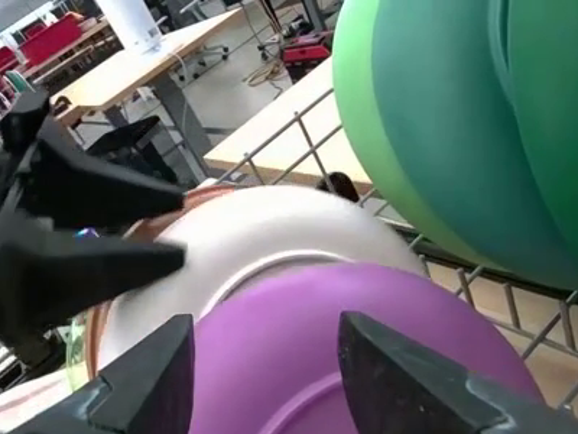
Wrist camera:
<question>Determine how far the end effector tips are from the white plate at [266, 230]. Tell me briefly.</question>
<answer>Around 10.6 centimeters to the white plate at [266, 230].</answer>
